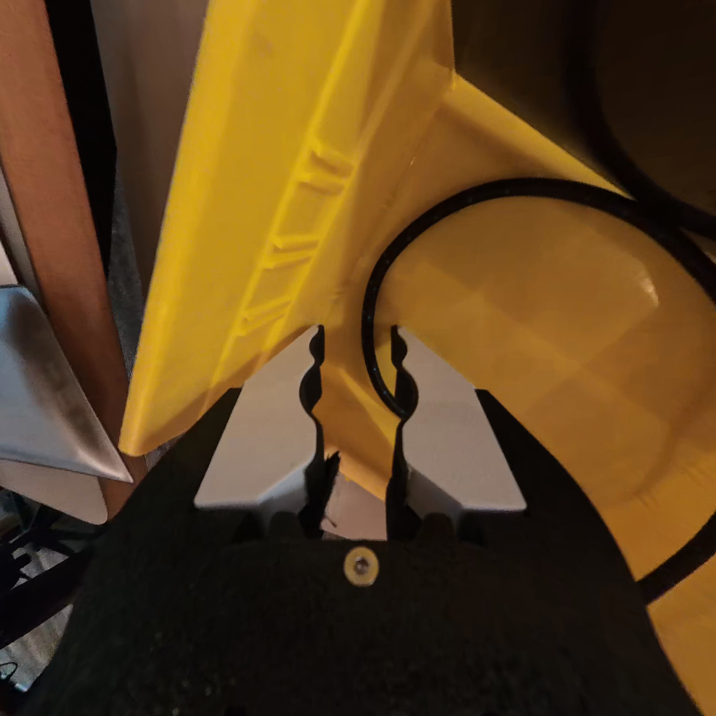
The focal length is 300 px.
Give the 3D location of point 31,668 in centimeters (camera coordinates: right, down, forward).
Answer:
(-277.5, 263.9, 255.0)

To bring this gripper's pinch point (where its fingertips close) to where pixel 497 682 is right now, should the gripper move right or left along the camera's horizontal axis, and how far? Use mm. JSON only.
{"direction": "right", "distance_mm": 18}

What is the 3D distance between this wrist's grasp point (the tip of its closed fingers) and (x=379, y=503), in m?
0.125

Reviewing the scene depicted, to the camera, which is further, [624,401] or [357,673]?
[624,401]

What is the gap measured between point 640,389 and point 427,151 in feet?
0.455

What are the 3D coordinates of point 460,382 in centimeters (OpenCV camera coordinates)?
(3.3, 0.8, 9.7)

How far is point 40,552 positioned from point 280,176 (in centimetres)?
286.8

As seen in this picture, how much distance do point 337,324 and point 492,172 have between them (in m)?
0.095

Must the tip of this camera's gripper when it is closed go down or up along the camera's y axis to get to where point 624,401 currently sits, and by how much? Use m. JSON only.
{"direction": "down", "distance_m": 0.035}

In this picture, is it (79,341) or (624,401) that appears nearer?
(624,401)

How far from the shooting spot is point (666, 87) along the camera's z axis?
95 millimetres

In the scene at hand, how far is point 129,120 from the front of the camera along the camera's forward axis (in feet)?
0.499

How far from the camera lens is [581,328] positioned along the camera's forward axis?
131 millimetres

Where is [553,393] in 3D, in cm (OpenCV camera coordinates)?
(9.4, 1.7, 14.5)

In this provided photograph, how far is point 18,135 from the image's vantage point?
12.5cm

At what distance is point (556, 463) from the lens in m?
0.072

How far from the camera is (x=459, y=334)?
0.146 meters

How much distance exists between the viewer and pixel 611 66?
9.7 centimetres

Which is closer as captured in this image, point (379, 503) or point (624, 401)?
point (624, 401)

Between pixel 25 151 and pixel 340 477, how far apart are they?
0.224 m

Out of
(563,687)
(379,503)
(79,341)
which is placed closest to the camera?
(563,687)

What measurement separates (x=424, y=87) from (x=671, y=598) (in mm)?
208

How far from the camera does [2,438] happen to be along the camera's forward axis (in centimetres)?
17.4

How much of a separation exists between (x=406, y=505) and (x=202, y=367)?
0.328ft

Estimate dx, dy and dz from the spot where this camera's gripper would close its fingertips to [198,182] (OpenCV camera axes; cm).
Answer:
(-2.7, -1.4, -10.2)

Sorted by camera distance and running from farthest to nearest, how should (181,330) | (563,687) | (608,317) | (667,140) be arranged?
1. (608,317)
2. (667,140)
3. (181,330)
4. (563,687)

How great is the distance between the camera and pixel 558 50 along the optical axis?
0.068m
